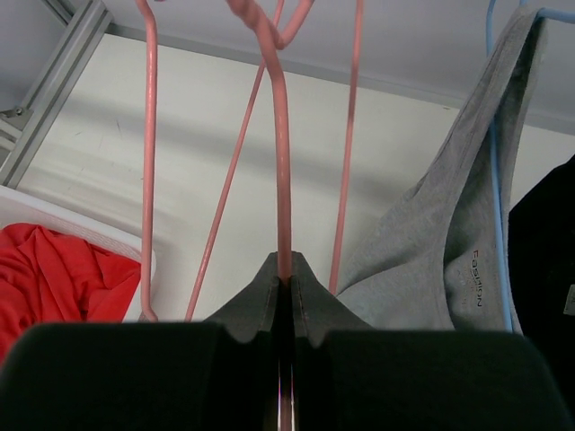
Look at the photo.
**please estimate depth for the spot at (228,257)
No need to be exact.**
Its depth is about 0.53 meters.

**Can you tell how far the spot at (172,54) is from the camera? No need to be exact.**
Close to 0.64 meters.

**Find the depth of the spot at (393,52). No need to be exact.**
About 0.53 meters.

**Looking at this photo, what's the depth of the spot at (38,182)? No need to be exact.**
About 0.60 meters from the camera.

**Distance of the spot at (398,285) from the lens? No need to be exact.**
Around 0.32 meters.

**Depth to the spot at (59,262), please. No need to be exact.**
0.48 meters, roughly.

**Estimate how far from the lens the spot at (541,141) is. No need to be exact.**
Estimated at 0.53 meters.

